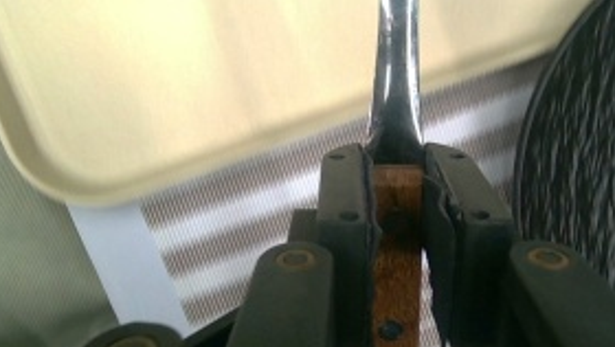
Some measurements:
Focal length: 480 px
point-to-point distance the surface at [512, 77]–the surface at [77, 312] (centimetres): 22.6
the surface at [242, 104] depth (centimetres): 20.1
depth of the surface at [403, 91] (centimetres): 9.4
larger camera distance the surface at [598, 97] or the surface at [99, 172]: surface at [99, 172]
